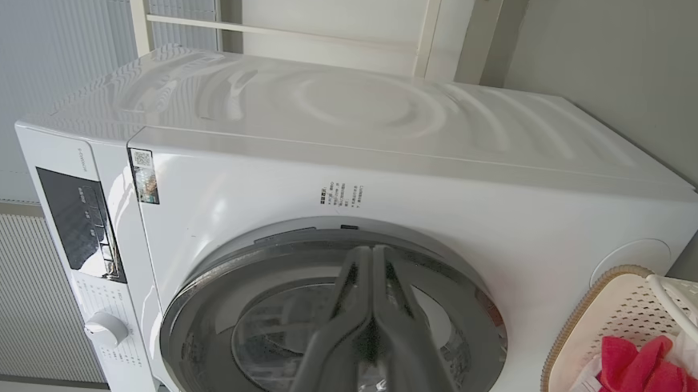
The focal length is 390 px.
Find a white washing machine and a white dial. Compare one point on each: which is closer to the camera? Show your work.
White washing machine: at (226, 164), depth ~ 41.6 cm
White dial: at (106, 330), depth ~ 55.2 cm
Depths: 41.6 < 55.2
Closer: white washing machine
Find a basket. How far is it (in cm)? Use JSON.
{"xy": [639, 306], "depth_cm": 47.4}
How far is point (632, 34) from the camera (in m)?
0.633
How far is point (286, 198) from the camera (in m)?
0.438
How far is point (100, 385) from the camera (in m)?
1.955
